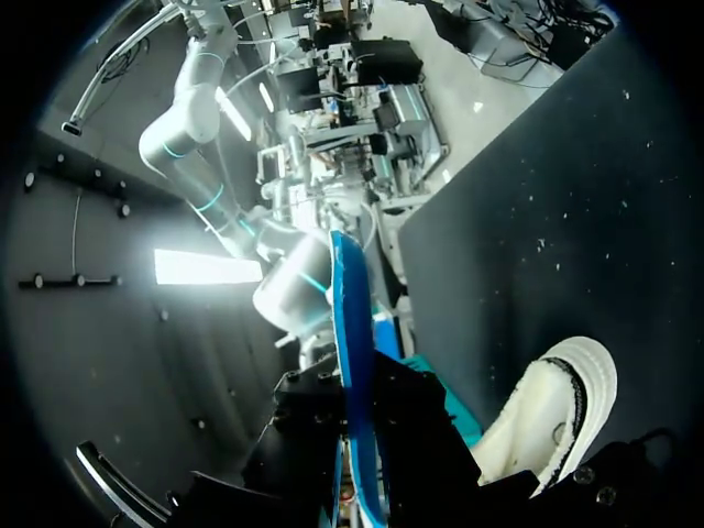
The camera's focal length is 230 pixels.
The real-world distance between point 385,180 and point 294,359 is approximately 535 cm.
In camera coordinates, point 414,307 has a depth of 67 cm.
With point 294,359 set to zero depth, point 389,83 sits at -459 cm.
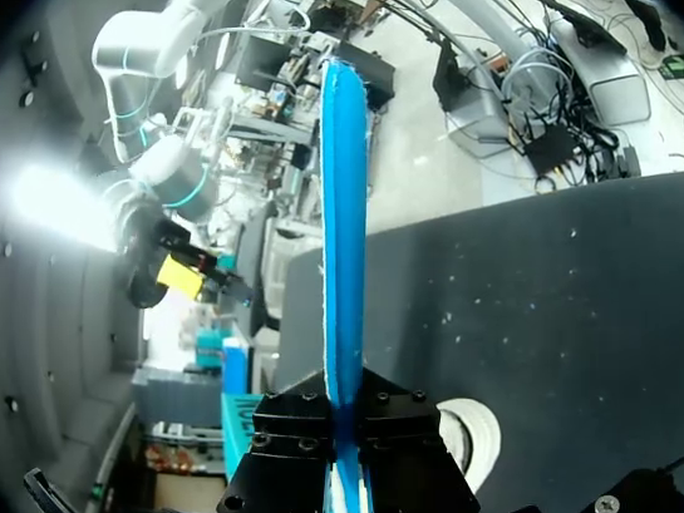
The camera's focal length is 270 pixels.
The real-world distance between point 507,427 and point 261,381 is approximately 138 cm.
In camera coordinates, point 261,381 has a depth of 128 cm.
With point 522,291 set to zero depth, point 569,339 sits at -4 cm.
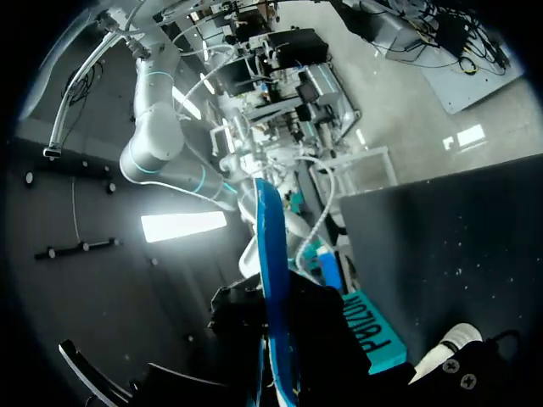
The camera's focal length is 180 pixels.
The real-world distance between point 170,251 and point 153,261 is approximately 54 cm.
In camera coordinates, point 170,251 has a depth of 287 cm.
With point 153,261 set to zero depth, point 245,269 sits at -197 cm.
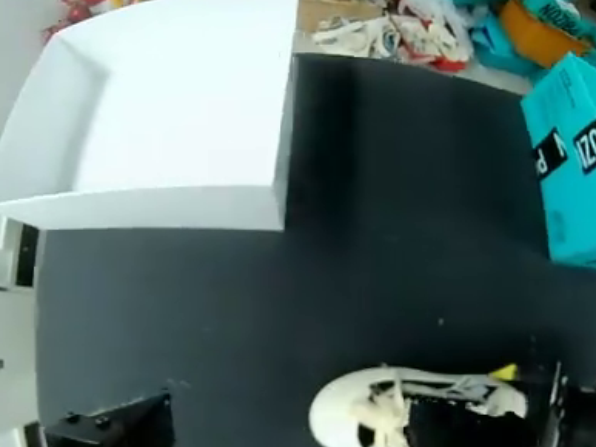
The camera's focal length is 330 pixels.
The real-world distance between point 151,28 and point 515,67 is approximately 172 cm.
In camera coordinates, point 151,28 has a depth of 39 cm.
